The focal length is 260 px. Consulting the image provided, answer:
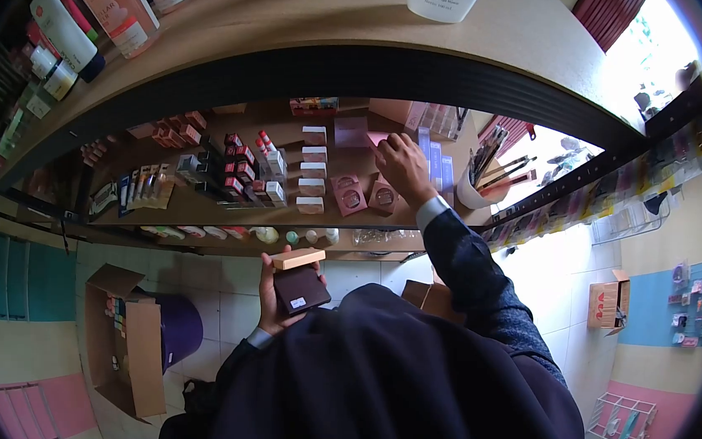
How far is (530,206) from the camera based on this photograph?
1.248 ft

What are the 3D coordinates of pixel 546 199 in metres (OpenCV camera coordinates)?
(0.327, -0.036, 0.333)

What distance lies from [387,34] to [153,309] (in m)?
1.08

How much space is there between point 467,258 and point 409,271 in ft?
3.16

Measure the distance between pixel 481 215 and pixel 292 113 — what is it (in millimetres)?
487

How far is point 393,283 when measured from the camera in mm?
1307

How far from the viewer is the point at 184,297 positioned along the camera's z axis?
1.28 m

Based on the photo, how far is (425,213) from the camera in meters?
0.41

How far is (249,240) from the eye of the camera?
2.959 ft

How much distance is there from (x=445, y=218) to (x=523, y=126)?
92.9 cm

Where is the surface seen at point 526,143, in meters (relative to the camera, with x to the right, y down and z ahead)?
(0.800, -0.348, 0.930)

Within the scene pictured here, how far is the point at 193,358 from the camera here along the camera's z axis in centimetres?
116.2

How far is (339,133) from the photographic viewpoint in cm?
54.3

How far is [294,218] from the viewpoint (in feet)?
1.66

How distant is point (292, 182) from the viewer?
1.734 ft

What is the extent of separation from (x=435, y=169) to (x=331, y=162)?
0.22 metres

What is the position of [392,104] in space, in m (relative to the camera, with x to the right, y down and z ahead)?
(0.096, -0.260, 0.534)
